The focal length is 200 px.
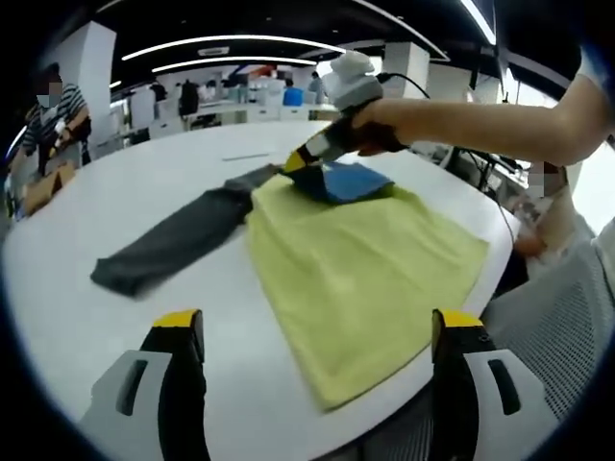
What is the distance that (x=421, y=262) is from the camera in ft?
0.803

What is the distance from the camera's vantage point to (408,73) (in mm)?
2762

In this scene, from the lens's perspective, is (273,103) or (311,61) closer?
(273,103)

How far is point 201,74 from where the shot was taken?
3.752 m

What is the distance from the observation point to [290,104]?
2.239 m

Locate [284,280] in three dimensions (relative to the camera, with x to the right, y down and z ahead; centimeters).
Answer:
(-3.3, 5.7, 21.1)

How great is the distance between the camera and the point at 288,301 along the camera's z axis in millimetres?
192

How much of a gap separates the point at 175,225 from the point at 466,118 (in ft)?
1.304

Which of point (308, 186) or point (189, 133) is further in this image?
point (189, 133)

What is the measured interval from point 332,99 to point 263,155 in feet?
1.115

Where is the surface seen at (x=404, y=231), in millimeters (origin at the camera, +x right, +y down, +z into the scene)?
(136, 7, 295)

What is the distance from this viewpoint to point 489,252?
27.1cm

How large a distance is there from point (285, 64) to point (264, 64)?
0.644 m

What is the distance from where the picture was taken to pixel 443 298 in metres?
0.197

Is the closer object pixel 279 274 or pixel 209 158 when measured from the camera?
pixel 279 274

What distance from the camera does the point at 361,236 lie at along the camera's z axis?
0.276m

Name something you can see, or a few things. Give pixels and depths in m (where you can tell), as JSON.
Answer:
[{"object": "white table", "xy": [125, 202]}, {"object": "dark grey sleeve", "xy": [177, 240], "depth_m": 0.227}, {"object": "folded blue sleeve", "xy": [348, 181], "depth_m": 0.401}]

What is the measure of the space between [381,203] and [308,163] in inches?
6.14
